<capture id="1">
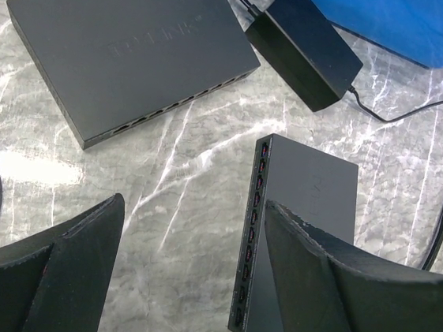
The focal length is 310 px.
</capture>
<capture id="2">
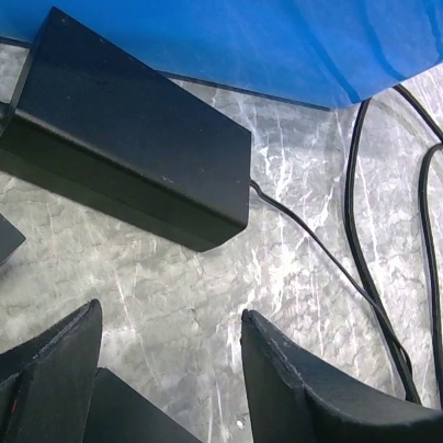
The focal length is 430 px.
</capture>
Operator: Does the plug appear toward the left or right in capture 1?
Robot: right
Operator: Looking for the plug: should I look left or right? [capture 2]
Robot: left
